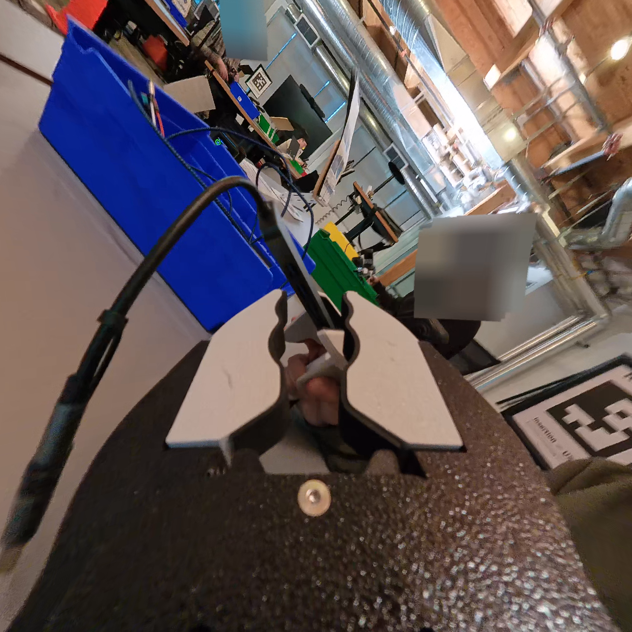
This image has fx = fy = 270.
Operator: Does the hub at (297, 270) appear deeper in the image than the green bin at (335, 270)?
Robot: Nope.
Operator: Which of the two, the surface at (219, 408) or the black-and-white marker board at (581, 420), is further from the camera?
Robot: black-and-white marker board at (581, 420)
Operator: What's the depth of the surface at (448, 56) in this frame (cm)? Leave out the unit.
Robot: 278.8
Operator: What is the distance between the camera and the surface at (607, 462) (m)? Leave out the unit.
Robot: 0.330
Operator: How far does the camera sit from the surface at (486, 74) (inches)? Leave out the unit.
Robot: 127.3
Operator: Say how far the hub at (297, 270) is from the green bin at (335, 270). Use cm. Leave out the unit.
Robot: 60.3
